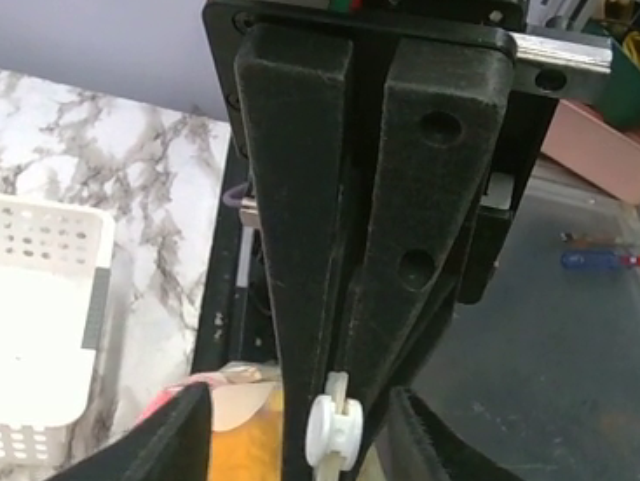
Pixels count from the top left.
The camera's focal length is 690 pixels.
distance from the point at (529, 283) to the zipper at (332, 434) is roughly 69.7 centimetres
distance from the point at (628, 429) to the point at (25, 216) is roughly 62.1 centimetres
In this photo, of the point at (602, 220) and the zipper at (332, 434), the one closer to the camera is the zipper at (332, 434).
Between the point at (628, 429) and the point at (529, 283), the one more in the foreground is the point at (628, 429).
In terms of distance to the camera, between the point at (217, 241) and the point at (25, 216) the larger belongs to the point at (217, 241).
